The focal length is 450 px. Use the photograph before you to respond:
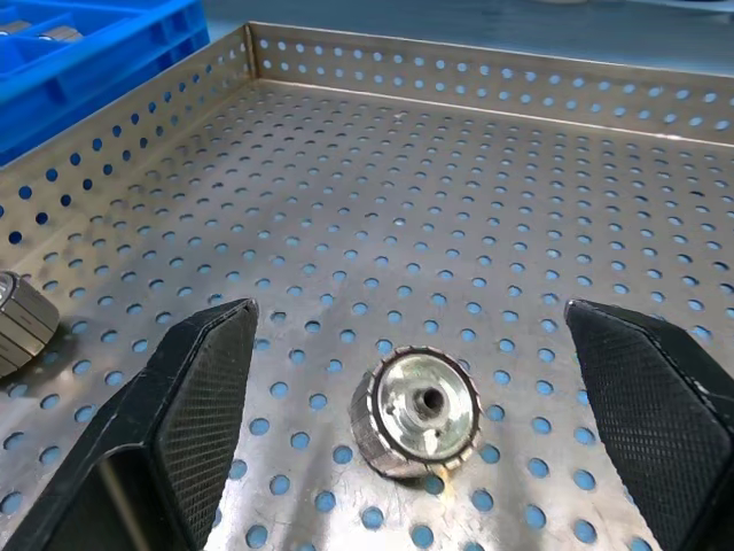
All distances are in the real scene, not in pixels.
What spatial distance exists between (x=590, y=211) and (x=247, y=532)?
0.221m

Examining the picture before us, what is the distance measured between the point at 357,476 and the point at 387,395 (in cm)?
3.2

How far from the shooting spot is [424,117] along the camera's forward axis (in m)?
0.318

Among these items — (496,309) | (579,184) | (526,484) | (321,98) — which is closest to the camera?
(526,484)

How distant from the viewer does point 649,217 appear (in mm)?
237

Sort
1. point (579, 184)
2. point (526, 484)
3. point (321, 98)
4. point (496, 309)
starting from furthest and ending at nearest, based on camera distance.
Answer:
point (321, 98) → point (579, 184) → point (496, 309) → point (526, 484)

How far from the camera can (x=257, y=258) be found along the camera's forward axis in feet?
0.709

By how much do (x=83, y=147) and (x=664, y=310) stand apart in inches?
11.37

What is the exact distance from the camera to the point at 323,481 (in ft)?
0.473

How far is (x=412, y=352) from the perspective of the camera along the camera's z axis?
14.4 cm

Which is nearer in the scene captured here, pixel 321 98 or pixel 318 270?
pixel 318 270

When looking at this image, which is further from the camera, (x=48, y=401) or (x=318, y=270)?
(x=318, y=270)

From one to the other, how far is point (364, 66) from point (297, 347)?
0.237m

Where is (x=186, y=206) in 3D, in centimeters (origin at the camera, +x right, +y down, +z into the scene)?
(-9.3, -3.7, 24.6)

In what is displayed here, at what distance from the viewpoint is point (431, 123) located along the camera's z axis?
30.8 centimetres

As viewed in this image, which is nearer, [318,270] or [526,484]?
[526,484]

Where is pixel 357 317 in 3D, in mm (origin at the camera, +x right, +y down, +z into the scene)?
(0, 18, 192)

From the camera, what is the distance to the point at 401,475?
0.465ft

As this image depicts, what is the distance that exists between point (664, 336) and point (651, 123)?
28.7 centimetres

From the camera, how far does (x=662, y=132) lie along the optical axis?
0.297m

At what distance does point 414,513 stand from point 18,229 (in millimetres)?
212

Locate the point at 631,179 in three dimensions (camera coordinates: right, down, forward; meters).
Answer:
(0.161, -0.056, 0.262)

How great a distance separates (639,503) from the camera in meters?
0.076
